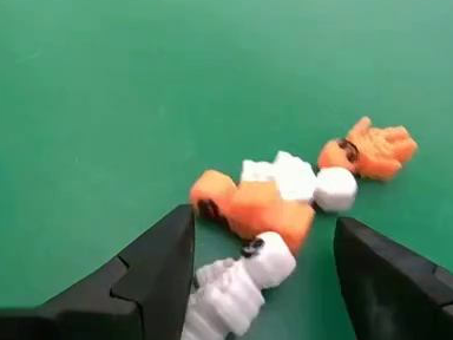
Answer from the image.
Could you work out how far sideways the hand must move to line up with the cream skull-shaped toy seen at (227,301) in mm? Number only. Use signs: + is right. -10
Depth reading at the cream skull-shaped toy seen at (227,301) in mm? Number only. 94
